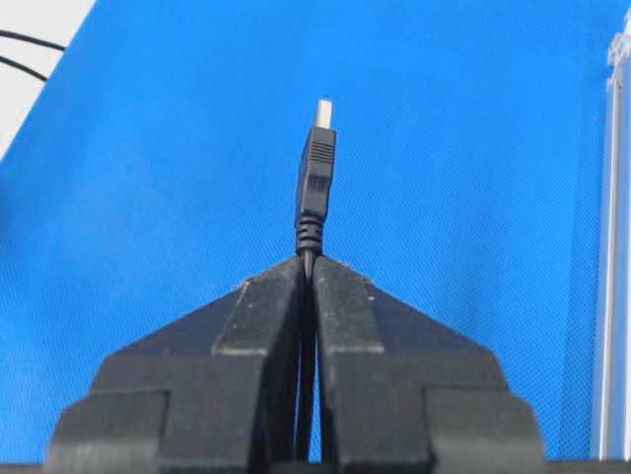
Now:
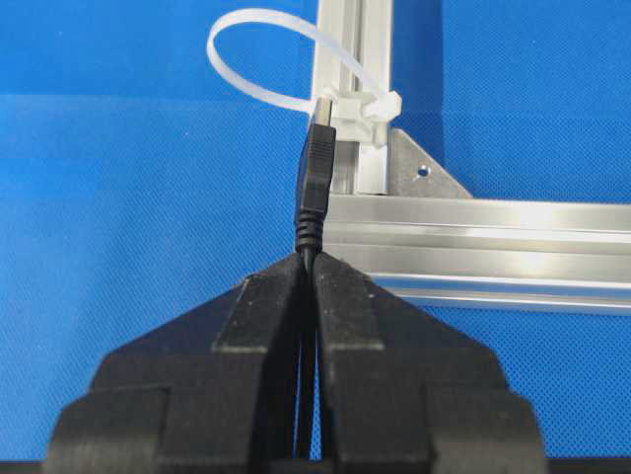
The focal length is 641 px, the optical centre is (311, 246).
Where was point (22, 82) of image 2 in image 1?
out of view
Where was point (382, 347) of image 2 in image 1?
on the gripper
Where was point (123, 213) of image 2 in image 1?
out of view
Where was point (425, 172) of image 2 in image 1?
out of view
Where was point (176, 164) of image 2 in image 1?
out of view
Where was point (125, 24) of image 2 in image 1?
out of view
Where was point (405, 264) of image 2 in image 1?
out of view
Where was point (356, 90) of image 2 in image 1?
out of view
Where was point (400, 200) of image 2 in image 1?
out of view
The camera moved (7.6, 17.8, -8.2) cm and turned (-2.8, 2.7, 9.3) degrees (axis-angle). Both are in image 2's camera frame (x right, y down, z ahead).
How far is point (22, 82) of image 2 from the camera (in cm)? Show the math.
Match in image 1: out of view, so can't triangulate
Estimated depth ≈ 28.2 cm
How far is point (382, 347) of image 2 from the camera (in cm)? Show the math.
Match in image 1: it moves with the camera, so can't triangulate
Estimated depth ≈ 8.2 cm
